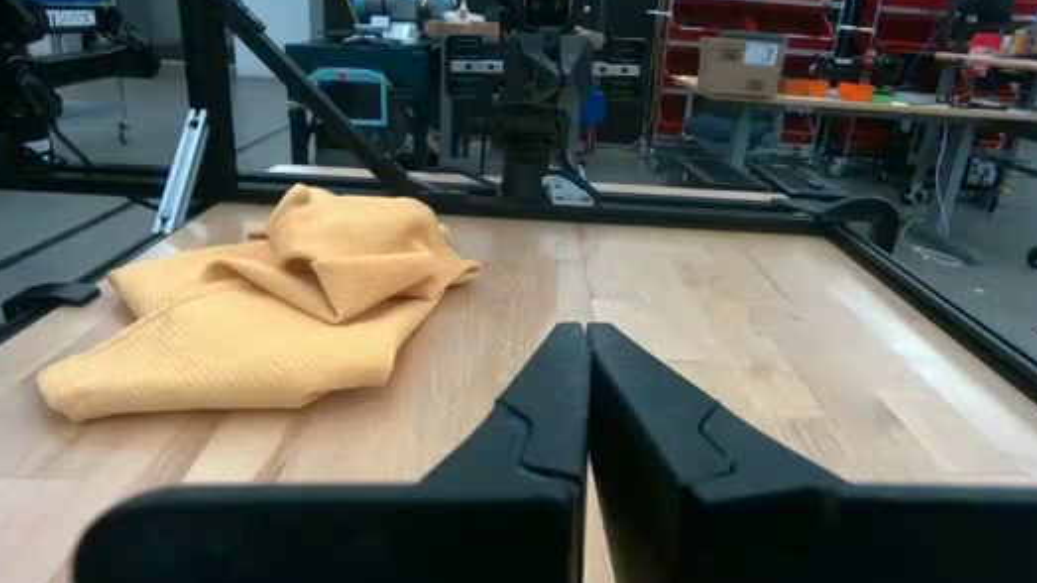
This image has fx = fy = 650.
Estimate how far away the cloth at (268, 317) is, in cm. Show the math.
Actual span ~ 28.4 cm
Edge pixels: (62, 414), (443, 236)
Span in pixels = sqrt((443 - 62)**2 + (414 - 236)**2) = 421 px
Depth = focal length * actual span / span in pixels = 650 * 28.4 / 421 = 43.8 cm
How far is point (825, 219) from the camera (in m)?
0.76
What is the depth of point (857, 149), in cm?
411.5
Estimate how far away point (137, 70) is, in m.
0.92
